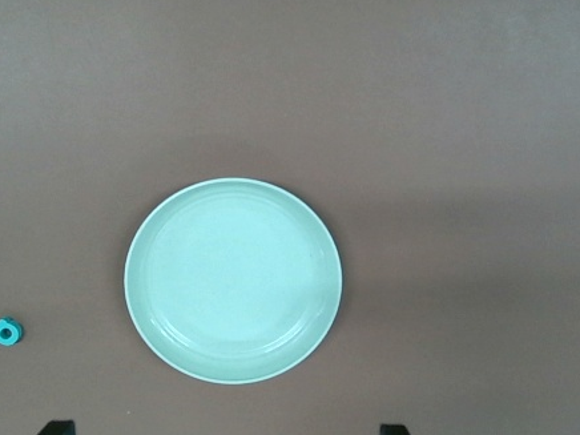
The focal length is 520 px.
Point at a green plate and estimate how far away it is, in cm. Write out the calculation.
Pixel: (233, 280)
Edges: (124, 281), (342, 281)
Size in the image = 342 - 124 = 218 px
Real size ~ 20.2 cm
Distance from the camera = focal length * real size / size in the image = 520 * 20.2 / 218 = 48.2 cm
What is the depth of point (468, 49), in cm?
45.4
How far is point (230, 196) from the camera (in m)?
0.472
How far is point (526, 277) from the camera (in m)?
0.513
